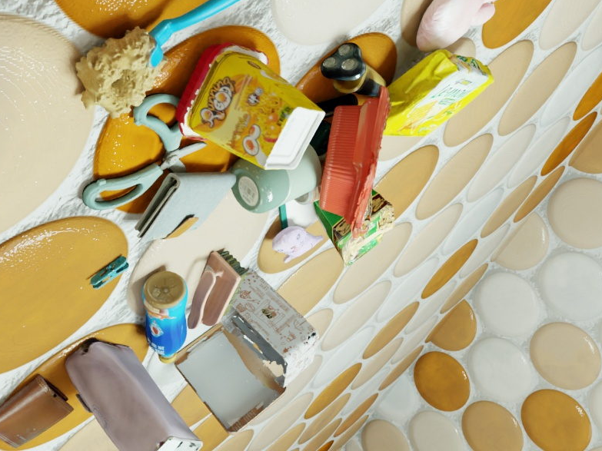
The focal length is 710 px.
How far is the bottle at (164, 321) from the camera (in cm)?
107.2
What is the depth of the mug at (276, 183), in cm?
98.1
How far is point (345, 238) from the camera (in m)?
1.15
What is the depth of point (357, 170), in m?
0.95
